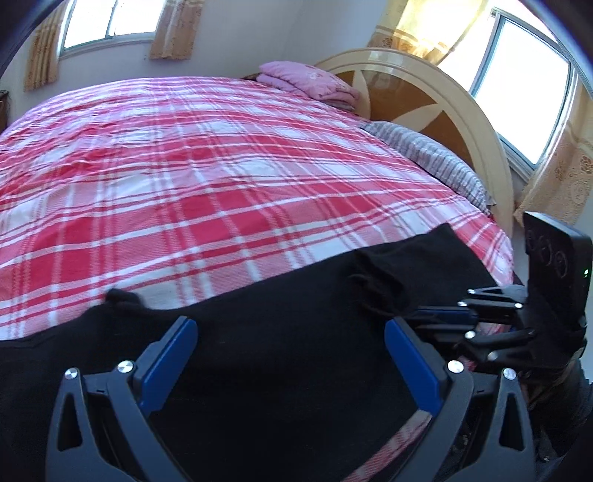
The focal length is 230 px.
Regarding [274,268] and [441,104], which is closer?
[274,268]

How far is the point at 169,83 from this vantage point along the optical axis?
690 millimetres

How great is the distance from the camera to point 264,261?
18.9 cm

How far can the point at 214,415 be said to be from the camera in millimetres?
98

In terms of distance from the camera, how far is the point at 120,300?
0.338 feet

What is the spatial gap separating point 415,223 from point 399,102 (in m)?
1.12

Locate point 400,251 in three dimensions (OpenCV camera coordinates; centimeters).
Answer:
(11.9, -0.2, 22.4)

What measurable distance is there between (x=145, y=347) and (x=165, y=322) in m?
0.02

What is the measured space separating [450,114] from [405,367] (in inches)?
48.98

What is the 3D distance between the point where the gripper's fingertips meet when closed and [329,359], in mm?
47

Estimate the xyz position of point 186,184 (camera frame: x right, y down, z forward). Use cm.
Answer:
(-11.6, -7.7, 22.8)

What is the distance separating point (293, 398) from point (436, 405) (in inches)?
3.59

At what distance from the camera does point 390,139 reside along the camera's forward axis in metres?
0.76

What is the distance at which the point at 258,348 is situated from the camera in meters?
0.13

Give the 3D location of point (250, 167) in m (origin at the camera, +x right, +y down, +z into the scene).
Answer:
(-0.053, -0.117, 0.292)

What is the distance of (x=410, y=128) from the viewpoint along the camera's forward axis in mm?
964

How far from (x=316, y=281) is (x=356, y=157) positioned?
42.1 centimetres

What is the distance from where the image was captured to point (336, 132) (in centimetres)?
61.2

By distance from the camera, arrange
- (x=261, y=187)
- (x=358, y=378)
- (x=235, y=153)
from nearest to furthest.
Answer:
(x=358, y=378)
(x=261, y=187)
(x=235, y=153)

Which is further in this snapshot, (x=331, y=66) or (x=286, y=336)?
(x=331, y=66)

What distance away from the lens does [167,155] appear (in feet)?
0.85

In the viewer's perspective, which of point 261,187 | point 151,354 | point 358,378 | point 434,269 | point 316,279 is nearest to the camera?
point 151,354

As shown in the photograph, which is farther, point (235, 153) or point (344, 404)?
point (235, 153)

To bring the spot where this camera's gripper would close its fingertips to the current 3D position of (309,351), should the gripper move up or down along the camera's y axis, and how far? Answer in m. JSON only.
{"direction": "down", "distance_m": 0.030}

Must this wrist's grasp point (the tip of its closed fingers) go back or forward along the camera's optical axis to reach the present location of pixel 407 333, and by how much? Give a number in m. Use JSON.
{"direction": "back", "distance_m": 0.043}

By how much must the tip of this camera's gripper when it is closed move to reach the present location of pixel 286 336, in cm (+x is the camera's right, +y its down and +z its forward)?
(-0.2, 2.0, 1.0)

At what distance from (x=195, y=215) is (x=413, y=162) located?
81.8 cm
